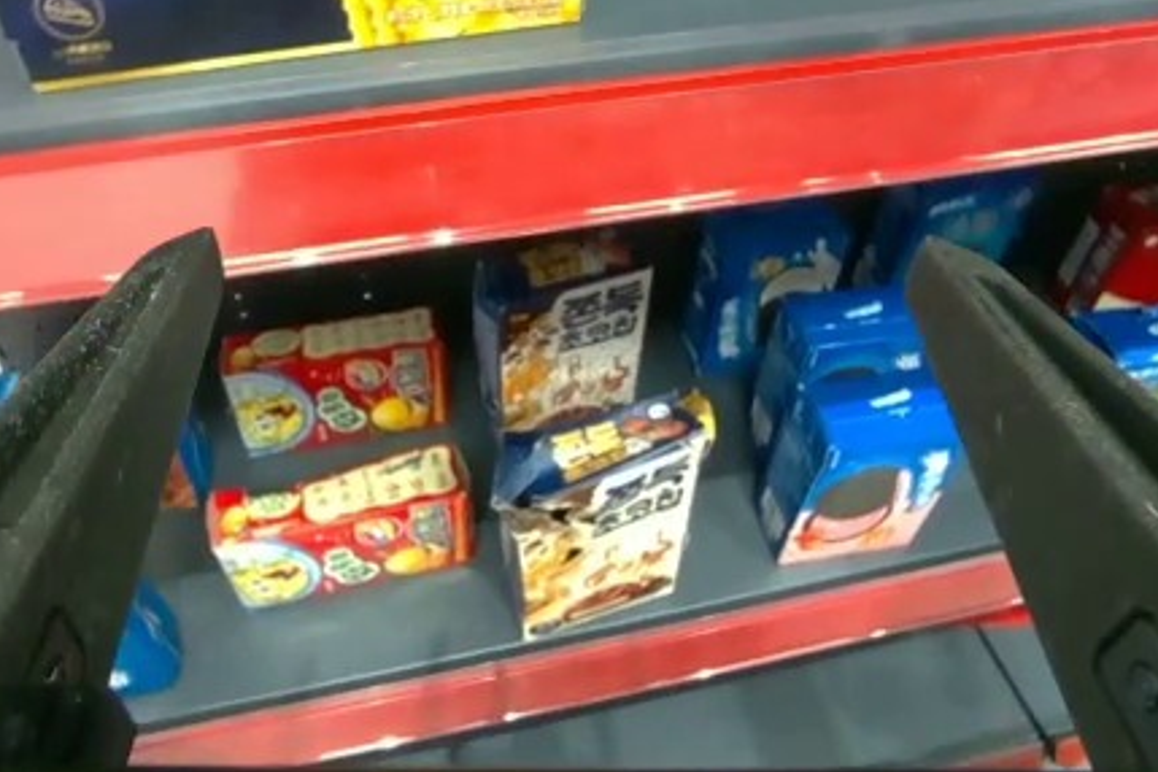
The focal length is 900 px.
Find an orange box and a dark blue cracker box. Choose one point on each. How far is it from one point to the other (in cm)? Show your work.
Orange box: at (365, 527), depth ≈ 52.6 cm
Dark blue cracker box: at (867, 460), depth ≈ 51.0 cm
Gap across the image ≈ 28.9 cm
Depth gap = 52.6 - 51.0 = 1.6 cm
Total distance = √(gap across the image² + depth gap²) = √(28.9² + 1.6²) = 28.9 cm
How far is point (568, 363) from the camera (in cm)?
58.3
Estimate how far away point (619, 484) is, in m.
0.46
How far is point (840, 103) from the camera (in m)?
0.26
